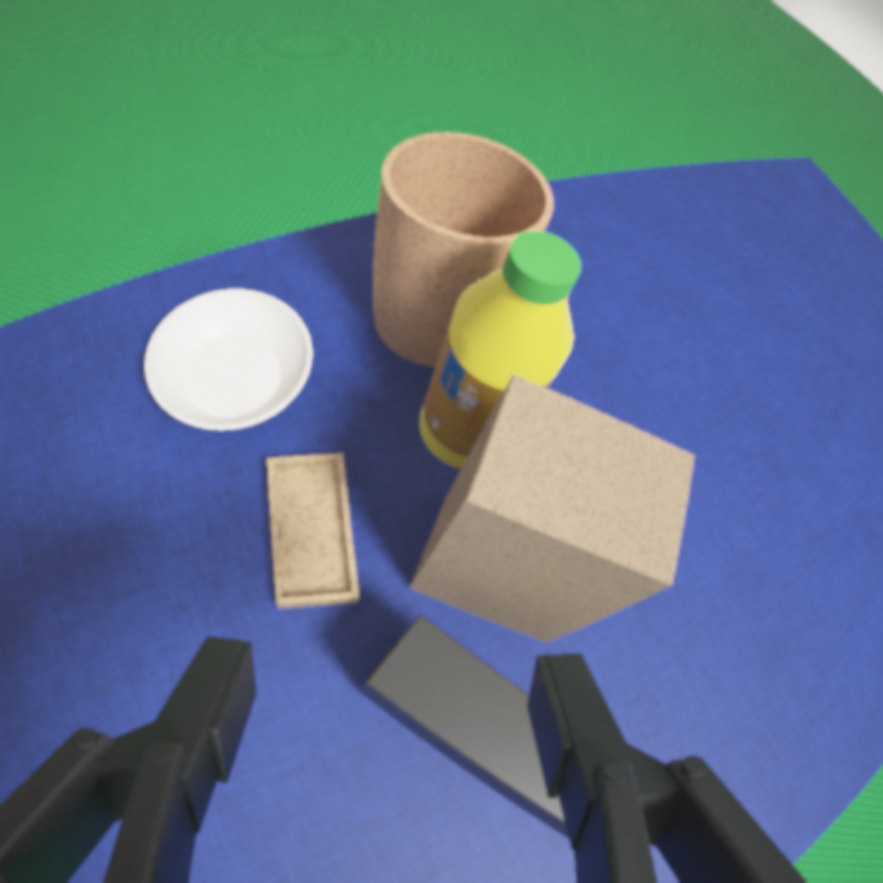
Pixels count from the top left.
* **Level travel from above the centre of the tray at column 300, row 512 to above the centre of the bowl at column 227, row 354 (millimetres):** 106
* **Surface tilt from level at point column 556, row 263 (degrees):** 0
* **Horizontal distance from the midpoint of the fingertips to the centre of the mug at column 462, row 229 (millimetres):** 243
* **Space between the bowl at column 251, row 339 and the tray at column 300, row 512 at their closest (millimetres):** 20
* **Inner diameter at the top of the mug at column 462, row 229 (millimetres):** 82
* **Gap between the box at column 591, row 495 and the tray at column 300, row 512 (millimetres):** 28
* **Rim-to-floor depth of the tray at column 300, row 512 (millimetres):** 8
